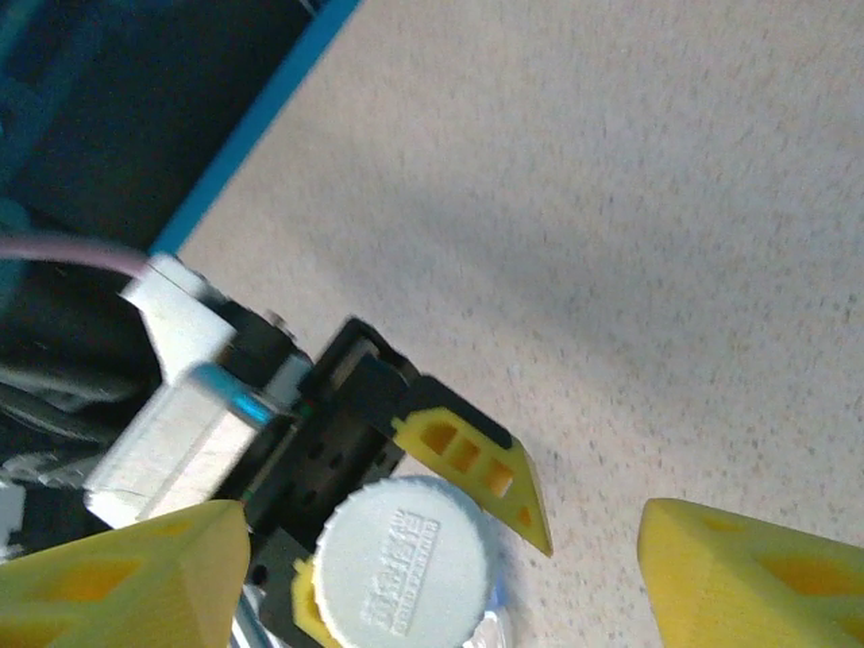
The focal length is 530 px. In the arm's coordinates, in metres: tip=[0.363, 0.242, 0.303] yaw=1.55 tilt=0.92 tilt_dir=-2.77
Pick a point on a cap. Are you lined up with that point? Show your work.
Cap: pixel (400, 569)
Spot straight below the gripper: (496, 526)
Error right in the picture ~ -0.021 m
Error up in the picture ~ -0.009 m
Picture right, in the arm's axes = (cos(yaw), sin(yaw)) = (cos(1.55), sin(1.55)) = (0.021, 1.000)
Picture up, in the arm's axes = (-sin(yaw), cos(yaw)) = (-1.000, 0.021)
Move = error right * picture right + error up * picture up = -0.021 * (0.021, 1.000) + (-0.009) * (-1.000, 0.021) = (0.009, -0.021) m
Target = tip + move = (0.363, 0.242) + (0.009, -0.021) = (0.372, 0.221) m
Distance to move = sqrt(0.009**2 + (-0.021)**2) = 0.023 m
Lined up (within 0.02 m)? 0.023 >= 0.02, so no
